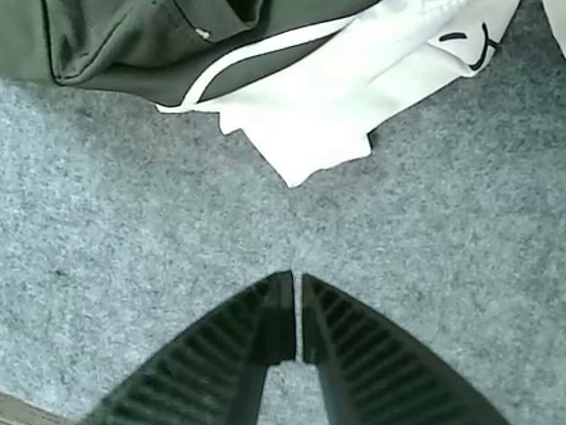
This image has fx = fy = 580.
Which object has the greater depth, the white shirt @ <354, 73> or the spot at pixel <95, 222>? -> the spot at pixel <95, 222>
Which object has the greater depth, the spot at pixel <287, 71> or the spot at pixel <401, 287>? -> the spot at pixel <401, 287>
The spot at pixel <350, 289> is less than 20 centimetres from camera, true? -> no
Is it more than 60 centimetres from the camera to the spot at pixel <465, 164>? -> no
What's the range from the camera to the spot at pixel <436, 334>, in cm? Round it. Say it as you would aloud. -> twenty-five centimetres
